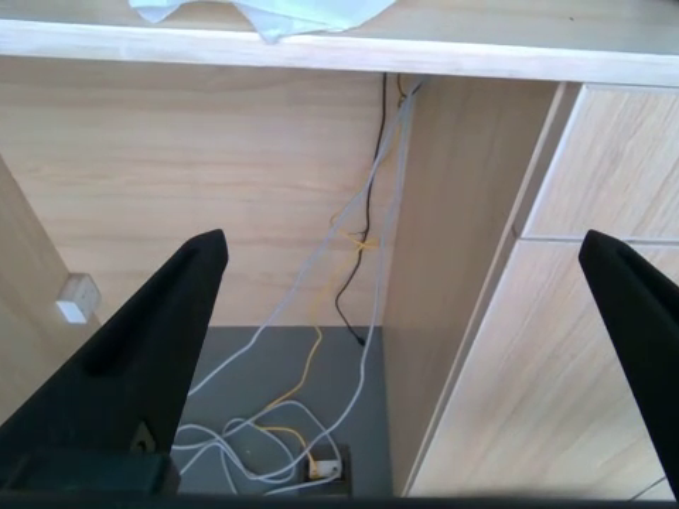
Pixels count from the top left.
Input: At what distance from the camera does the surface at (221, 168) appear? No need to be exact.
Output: 35 inches
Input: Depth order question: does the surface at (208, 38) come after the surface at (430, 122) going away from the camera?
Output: nope
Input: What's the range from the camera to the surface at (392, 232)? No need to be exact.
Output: 38 inches
